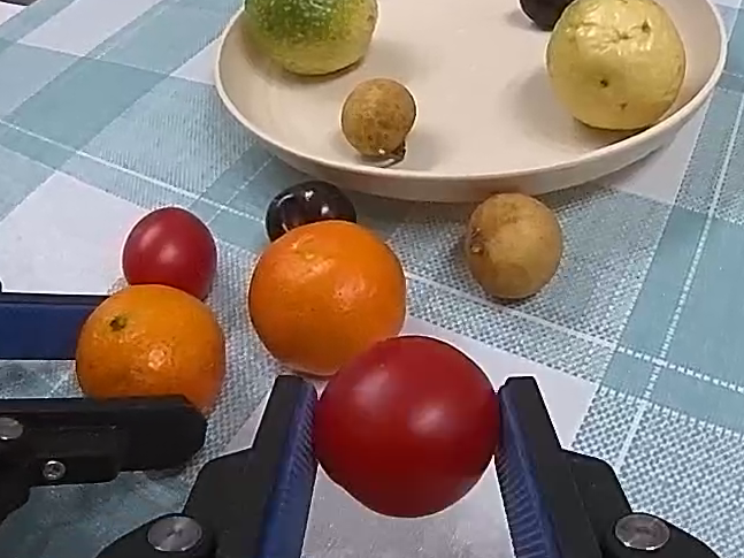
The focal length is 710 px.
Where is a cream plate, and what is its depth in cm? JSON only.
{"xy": [457, 37], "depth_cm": 30.4}
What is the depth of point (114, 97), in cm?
32.0
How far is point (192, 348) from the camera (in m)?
0.169
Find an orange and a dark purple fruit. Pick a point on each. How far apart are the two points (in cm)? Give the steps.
Orange: pixel (328, 292), depth ≈ 17.3 cm
Dark purple fruit: pixel (303, 204), depth ≈ 20.8 cm
Offset across the image ≈ 2.6 cm
Depth offset = 20.8 - 17.3 = 3.5 cm
Total distance = sqrt(offset across the image^2 + depth offset^2) = sqrt(2.6^2 + 3.5^2) = 4.4 cm
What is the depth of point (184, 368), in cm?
16.6
